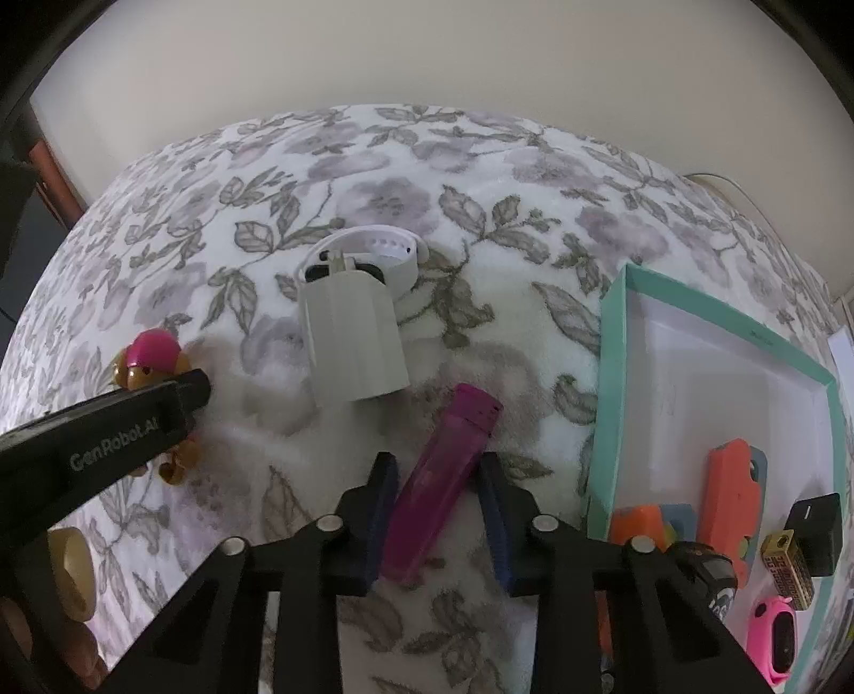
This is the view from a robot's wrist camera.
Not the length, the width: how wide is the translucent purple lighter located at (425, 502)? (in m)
0.019 meters
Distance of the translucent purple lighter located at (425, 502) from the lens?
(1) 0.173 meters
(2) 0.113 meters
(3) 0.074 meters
(2)
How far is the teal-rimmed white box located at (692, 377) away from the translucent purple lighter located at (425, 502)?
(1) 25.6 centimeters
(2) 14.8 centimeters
(2)
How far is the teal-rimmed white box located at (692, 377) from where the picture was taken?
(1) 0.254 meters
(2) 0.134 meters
(2)
